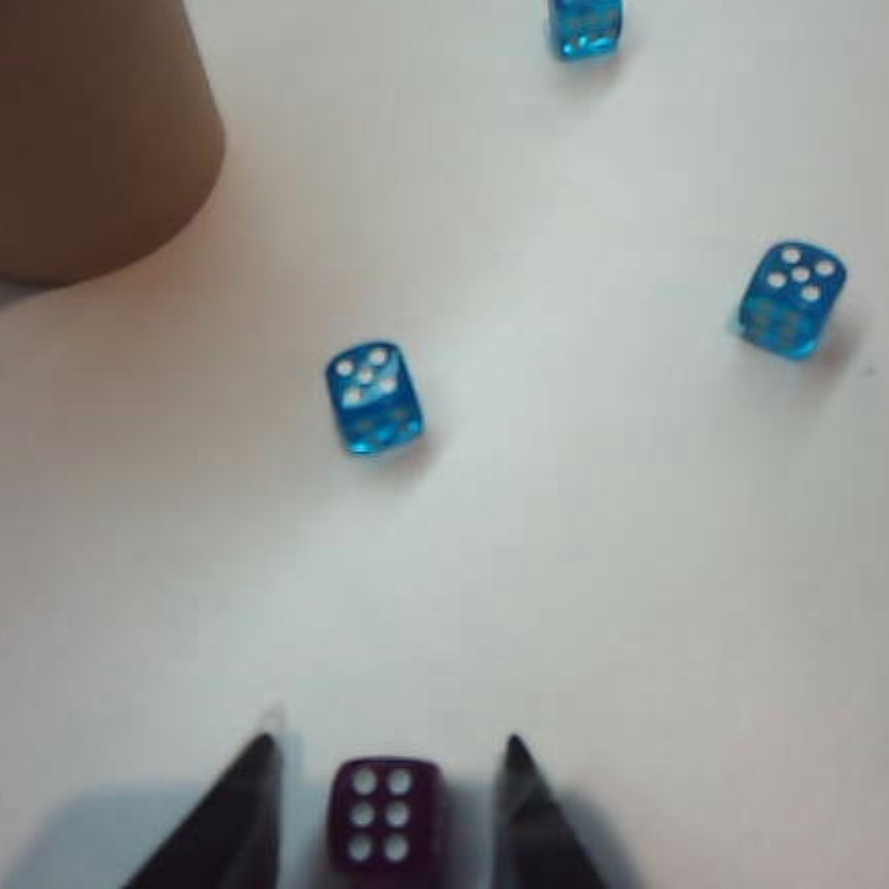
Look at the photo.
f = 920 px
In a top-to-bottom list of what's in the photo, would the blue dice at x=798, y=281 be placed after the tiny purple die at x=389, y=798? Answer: no
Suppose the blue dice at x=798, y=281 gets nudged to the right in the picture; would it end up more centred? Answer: no
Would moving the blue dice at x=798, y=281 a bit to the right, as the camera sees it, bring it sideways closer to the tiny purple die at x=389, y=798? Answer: no
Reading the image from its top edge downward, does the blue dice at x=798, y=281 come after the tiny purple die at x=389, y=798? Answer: no
